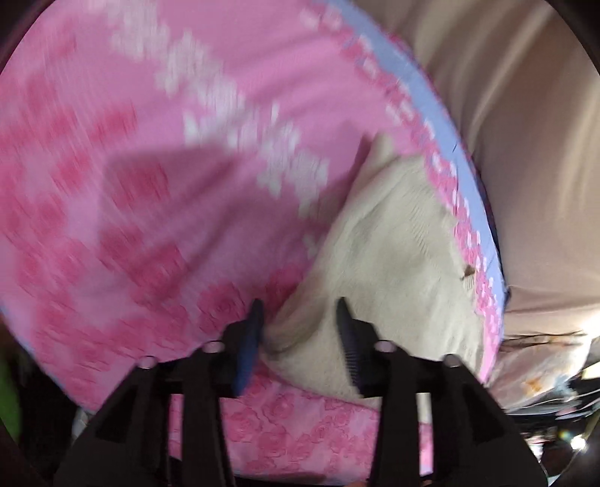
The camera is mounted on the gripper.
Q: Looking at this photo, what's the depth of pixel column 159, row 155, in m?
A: about 0.110 metres
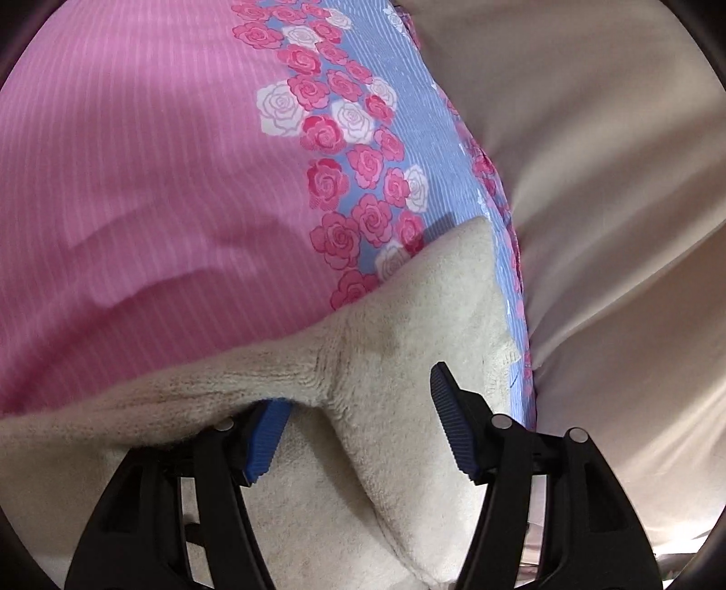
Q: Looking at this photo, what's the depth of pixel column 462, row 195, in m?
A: about 0.263 metres
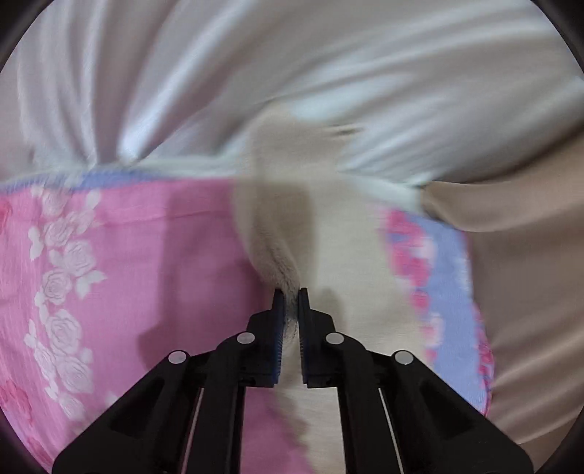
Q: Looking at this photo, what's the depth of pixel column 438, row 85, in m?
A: about 0.127 metres
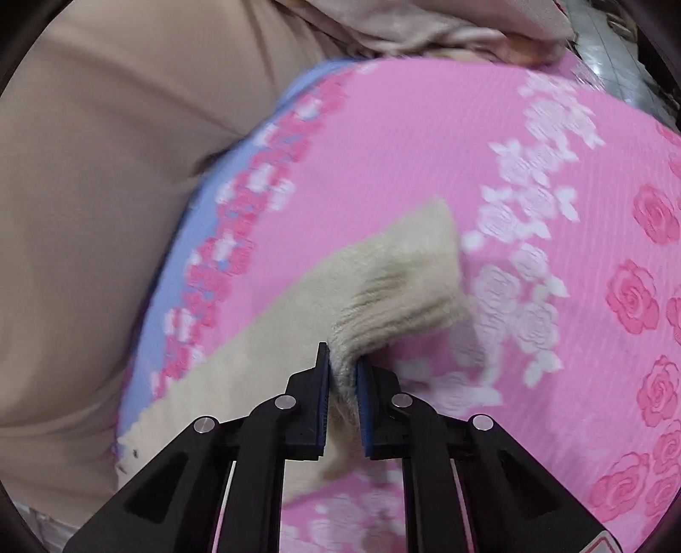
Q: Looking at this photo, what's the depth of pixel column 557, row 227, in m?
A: about 0.093 metres
